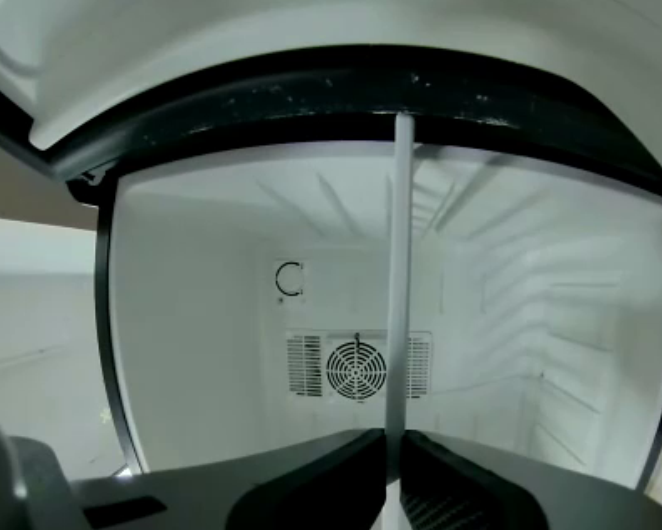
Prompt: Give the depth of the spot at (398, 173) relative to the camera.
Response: I'd estimate 10.0 cm.

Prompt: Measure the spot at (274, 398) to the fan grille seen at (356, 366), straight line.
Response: approx 11.9 cm

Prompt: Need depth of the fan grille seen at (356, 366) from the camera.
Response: The camera is 28.0 cm from the fan grille seen at (356, 366).

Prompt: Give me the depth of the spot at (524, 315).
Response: Maybe 25.2 cm.

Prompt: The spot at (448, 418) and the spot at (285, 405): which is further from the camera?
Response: That would be the spot at (285, 405).

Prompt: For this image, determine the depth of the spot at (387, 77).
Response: Maybe 9.3 cm.

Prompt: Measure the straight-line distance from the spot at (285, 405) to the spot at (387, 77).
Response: Estimated: 33.9 cm.

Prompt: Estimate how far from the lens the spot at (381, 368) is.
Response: About 26.9 cm.

